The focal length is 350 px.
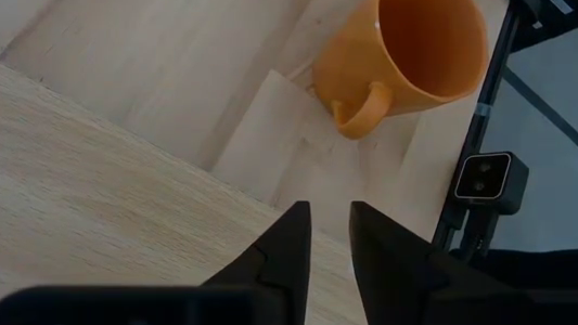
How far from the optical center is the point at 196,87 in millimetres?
249

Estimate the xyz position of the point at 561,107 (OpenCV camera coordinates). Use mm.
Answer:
(1482, -298, 1852)

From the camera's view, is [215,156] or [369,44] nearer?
[369,44]

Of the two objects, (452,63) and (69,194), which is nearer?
(69,194)

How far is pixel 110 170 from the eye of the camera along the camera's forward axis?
0.18m

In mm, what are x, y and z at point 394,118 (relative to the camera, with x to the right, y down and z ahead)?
(96, -40, 318)

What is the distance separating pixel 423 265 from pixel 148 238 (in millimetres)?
158

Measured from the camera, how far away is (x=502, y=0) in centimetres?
38.8

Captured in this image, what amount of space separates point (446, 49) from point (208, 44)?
6.72 inches

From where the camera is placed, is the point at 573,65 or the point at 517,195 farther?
the point at 573,65

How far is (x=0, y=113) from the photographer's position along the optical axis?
16.6 cm

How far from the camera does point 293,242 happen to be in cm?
7.6

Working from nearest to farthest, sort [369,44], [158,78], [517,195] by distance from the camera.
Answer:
[369,44] < [158,78] < [517,195]

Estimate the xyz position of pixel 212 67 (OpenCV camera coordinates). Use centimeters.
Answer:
(-5.6, -6.9, 25.5)

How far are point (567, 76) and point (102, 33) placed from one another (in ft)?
7.92

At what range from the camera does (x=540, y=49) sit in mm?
1839

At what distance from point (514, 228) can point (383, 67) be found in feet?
5.72

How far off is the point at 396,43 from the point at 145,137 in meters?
0.20

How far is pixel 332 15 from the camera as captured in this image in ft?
0.99

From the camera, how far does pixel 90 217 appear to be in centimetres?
17.7

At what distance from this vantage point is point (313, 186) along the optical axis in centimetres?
27.8

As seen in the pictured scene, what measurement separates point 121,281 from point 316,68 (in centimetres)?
19.9

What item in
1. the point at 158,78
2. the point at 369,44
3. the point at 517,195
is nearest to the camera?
the point at 369,44
